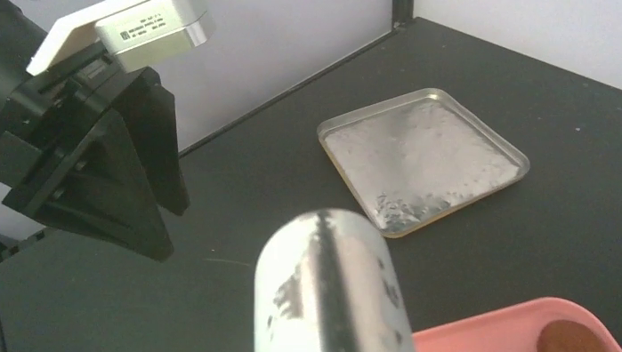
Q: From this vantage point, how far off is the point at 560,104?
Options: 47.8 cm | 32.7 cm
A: 47.8 cm
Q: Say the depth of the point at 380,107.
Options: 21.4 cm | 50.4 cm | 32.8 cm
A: 50.4 cm
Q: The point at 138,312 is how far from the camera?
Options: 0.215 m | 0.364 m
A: 0.364 m
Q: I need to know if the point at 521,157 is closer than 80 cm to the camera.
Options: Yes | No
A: Yes
